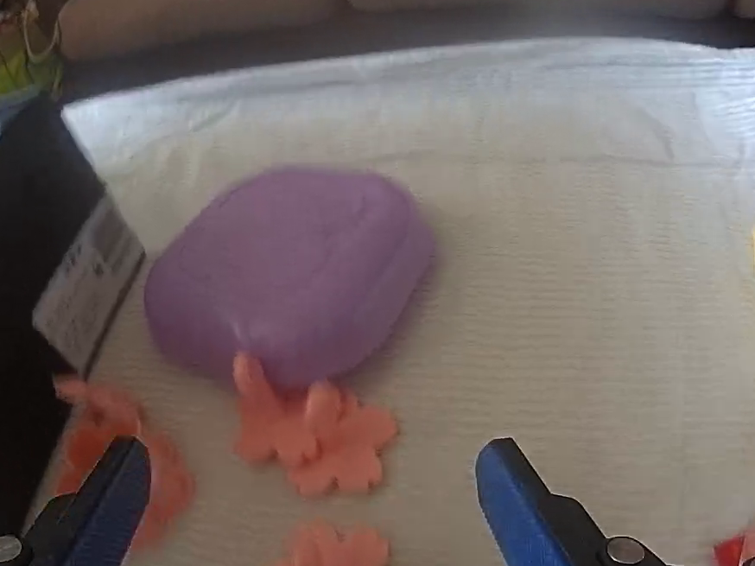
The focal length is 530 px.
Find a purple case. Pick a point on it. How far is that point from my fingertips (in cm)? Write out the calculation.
Where the fingertips would meet: at (317, 442), depth ~ 12.9 cm
Purple case: at (298, 270), depth ~ 21.4 cm
Ahead = object depth - fingertip depth = 21.4 - 12.9 = 8.5 cm
Right of the fingertips ~ -0.7 cm
Down from the fingertips ~ -4.7 cm
Straight-line distance = sqrt(ahead**2 + right**2 + down**2) = sqrt(8.5**2 + (-0.7)**2 + (-4.7)**2) = 9.7 cm
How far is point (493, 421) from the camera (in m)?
0.18
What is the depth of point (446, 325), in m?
0.22
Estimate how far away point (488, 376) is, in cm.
19.6
